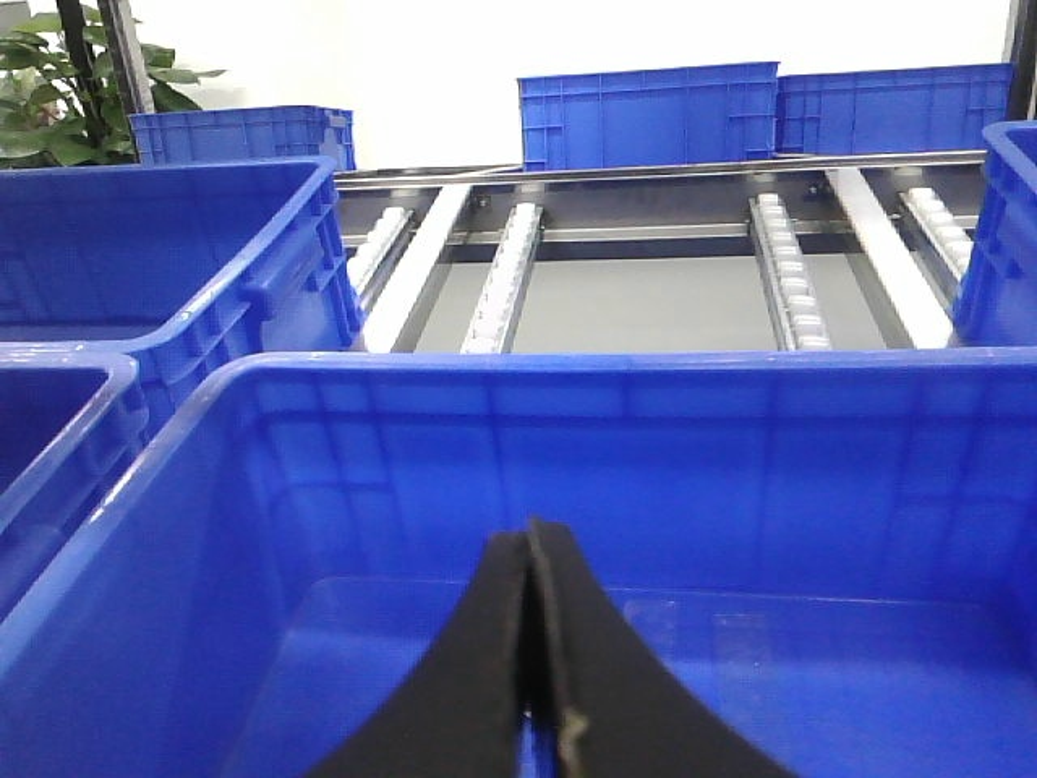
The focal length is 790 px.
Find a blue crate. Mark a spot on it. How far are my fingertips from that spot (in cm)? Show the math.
Where the fingertips would meet: pixel (529, 587), depth ~ 11.7 cm
Blue crate: pixel (682, 114), depth ~ 121.2 cm
Ahead = object depth - fingertip depth = 121.2 - 11.7 = 109.5 cm
Right of the fingertips ~ 24.0 cm
Down from the fingertips ~ -42.3 cm
Straight-line distance = sqrt(ahead**2 + right**2 + down**2) = sqrt(109.5**2 + 24.0**2 + (-42.3)**2) = 119.8 cm
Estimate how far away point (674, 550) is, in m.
0.432
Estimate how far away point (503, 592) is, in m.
0.093
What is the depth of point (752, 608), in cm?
43.7
